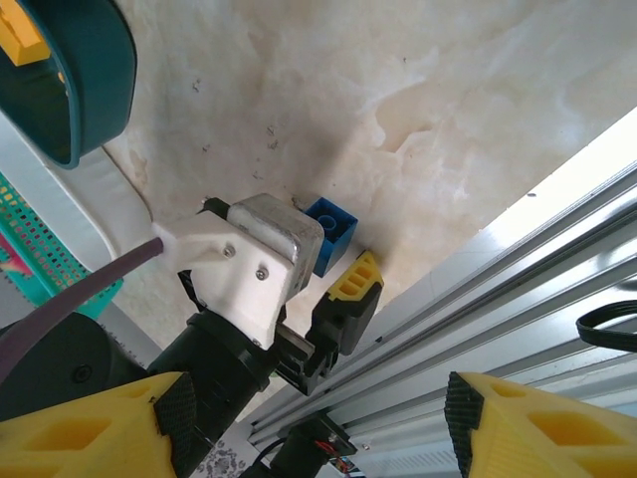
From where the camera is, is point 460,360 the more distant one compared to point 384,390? nope
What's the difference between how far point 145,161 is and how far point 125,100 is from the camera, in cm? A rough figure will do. 7 cm farther.
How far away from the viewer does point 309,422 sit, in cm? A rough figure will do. Roughly 53 cm from the viewpoint.
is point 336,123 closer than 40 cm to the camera yep
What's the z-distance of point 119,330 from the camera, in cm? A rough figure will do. It's about 85 cm away.
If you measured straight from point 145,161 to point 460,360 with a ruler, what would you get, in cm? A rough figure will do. Looks like 35 cm.
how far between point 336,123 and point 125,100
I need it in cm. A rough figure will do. About 20 cm.
